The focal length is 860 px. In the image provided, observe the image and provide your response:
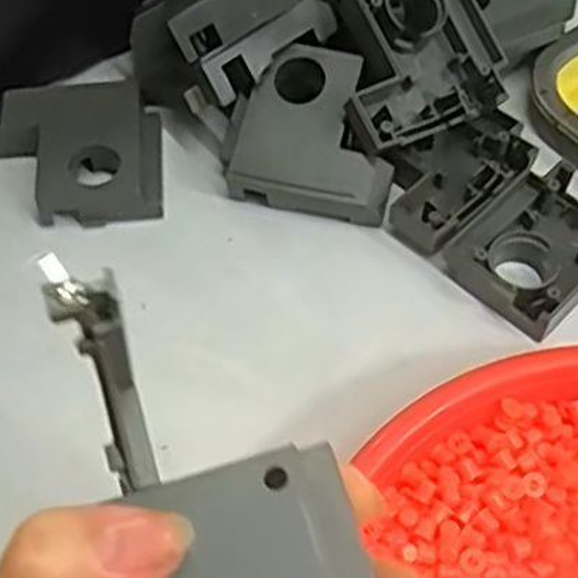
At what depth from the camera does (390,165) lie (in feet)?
1.333

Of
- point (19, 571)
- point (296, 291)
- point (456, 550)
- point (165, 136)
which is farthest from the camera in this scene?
point (165, 136)

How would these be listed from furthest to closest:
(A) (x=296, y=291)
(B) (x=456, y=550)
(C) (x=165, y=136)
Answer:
1. (C) (x=165, y=136)
2. (A) (x=296, y=291)
3. (B) (x=456, y=550)

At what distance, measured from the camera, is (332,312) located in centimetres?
39.1

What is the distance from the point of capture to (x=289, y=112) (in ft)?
1.352

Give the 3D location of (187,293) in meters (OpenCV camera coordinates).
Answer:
(-0.047, 0.002, 0.399)

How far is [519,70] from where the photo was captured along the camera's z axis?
1.518ft

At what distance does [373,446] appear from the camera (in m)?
0.317

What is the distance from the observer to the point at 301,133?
0.409 metres

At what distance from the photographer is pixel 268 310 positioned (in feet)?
1.291

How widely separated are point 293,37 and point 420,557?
0.246 m

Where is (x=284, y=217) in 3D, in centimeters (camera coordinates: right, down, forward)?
(-0.2, -3.4, 41.9)

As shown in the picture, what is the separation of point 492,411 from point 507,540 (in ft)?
0.169

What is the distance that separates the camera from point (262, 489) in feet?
0.594

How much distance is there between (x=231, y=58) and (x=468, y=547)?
0.788ft

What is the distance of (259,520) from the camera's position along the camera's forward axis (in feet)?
0.586

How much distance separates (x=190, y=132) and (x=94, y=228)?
0.076 m

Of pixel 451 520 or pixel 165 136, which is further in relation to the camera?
pixel 165 136

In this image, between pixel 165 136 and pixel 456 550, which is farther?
pixel 165 136

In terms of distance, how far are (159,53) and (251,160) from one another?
84 millimetres

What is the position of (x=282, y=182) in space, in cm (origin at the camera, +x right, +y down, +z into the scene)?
(-0.3, -5.0, 40.6)

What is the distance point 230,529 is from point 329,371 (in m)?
0.197

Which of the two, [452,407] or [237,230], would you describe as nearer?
[452,407]
